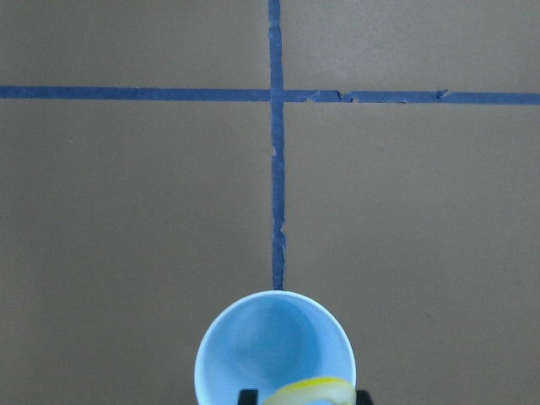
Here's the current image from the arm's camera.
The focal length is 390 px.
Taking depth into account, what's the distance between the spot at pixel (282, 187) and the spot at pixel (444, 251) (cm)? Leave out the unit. 12.7
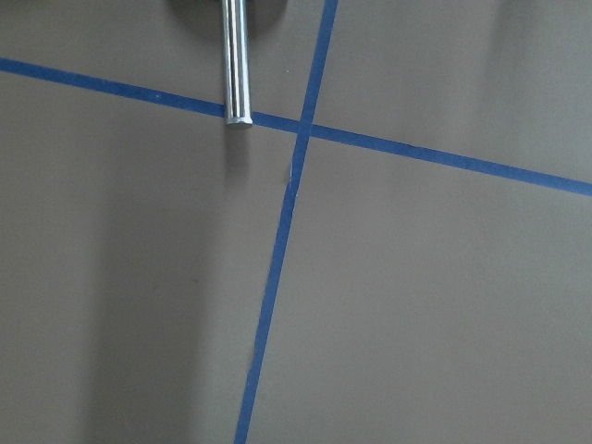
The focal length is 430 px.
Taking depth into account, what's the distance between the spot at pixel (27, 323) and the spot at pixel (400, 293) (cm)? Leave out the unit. 30.3
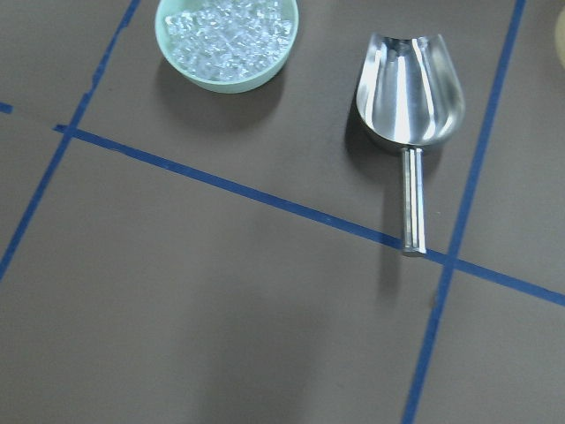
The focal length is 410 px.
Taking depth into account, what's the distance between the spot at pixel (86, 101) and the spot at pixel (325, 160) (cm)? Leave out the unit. 26.1
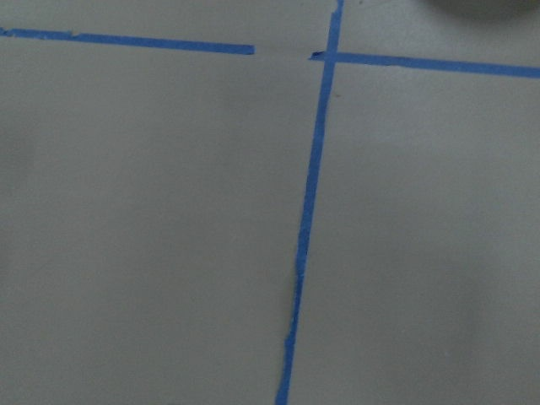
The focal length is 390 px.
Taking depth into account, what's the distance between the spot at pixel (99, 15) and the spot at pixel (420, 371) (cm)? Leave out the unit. 44.5
